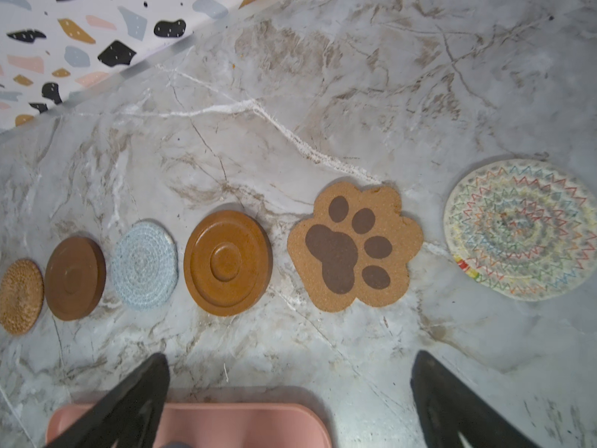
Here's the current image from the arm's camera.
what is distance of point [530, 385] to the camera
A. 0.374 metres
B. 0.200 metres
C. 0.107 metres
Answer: B
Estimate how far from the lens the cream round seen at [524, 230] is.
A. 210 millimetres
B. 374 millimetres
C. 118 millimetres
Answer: A
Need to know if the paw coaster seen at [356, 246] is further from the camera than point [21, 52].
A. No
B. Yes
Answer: A
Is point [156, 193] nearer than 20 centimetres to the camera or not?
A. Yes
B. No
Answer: B
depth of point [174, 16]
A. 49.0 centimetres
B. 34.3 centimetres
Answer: B
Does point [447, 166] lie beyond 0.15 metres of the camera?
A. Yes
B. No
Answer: A
